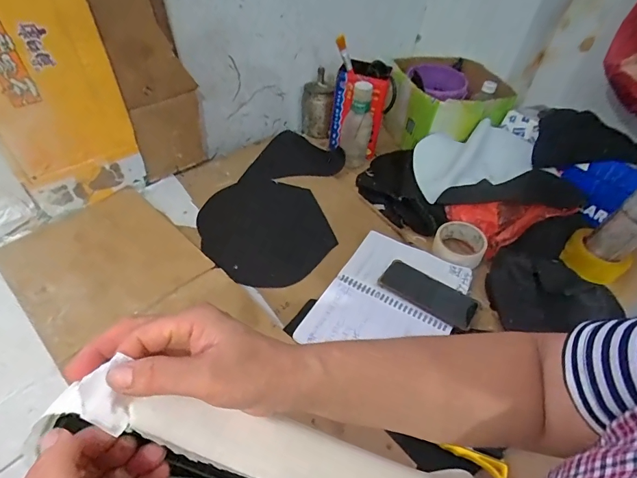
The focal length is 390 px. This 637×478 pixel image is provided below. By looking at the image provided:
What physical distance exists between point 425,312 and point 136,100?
63.0 centimetres

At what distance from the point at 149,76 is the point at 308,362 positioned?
2.087 ft

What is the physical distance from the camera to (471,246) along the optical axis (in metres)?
0.766

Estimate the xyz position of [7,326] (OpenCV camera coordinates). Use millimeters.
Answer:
(-464, 130, 581)

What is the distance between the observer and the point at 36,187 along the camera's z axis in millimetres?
684

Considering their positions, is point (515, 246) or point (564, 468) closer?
point (564, 468)

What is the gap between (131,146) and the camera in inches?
28.92

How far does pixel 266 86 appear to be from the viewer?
0.902m

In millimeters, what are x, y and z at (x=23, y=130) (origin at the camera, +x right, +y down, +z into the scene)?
(-472, -174, 623)

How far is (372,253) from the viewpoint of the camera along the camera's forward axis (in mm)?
716

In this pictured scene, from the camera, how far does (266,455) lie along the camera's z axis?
0.877 ft

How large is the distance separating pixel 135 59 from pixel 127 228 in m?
0.294

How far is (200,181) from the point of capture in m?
0.838

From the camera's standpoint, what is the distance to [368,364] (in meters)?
0.276

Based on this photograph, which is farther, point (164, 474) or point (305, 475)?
point (305, 475)

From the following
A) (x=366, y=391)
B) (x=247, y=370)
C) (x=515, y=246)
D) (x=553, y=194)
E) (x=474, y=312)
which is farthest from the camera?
(x=553, y=194)

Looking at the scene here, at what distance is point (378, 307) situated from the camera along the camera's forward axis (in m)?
0.638

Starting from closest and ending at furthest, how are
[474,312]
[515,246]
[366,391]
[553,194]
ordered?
[366,391] < [474,312] < [515,246] < [553,194]

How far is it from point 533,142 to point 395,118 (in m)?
0.318

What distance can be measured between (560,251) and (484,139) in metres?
0.303

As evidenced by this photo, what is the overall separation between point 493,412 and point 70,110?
727 millimetres

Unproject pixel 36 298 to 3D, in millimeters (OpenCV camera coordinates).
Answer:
(-445, 95, 614)

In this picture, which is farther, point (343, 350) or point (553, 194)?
point (553, 194)
